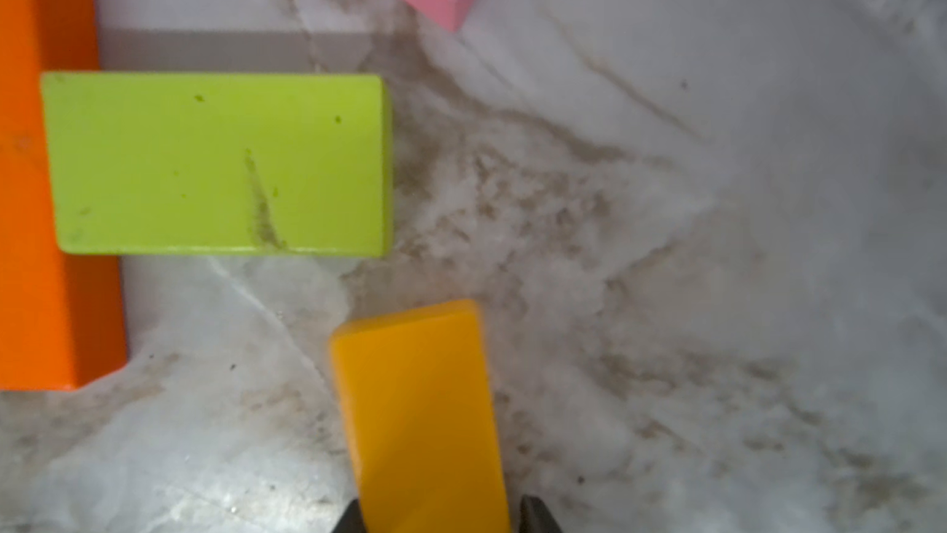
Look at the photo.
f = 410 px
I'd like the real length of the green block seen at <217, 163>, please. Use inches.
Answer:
I make the green block seen at <217, 163> about 2.4 inches.
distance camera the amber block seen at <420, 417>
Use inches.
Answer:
Depth: 3.1 inches.
